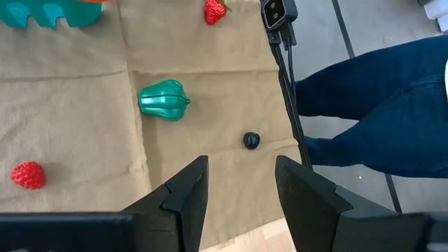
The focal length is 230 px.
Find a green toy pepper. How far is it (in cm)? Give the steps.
Location: (163, 100)
Endpoints: (141, 110), (185, 95)
Size in pixels = √((185 - 141)² + (110 - 95)²) = 46 px
True size ≈ 5.5 cm
Distance from the camera = focal length · true size / size in pixels = 230 · 5.5 / 46 = 27.5 cm
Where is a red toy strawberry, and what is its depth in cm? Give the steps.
Location: (29, 174)
Endpoints: (28, 162), (28, 189)
Size in pixels = 189 - 162 = 27 px
True size ≈ 2.6 cm
Distance from the camera = focal length · true size / size in pixels = 230 · 2.6 / 27 = 22.1 cm
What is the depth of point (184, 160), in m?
0.286
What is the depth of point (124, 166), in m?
0.257
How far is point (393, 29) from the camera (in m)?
2.239
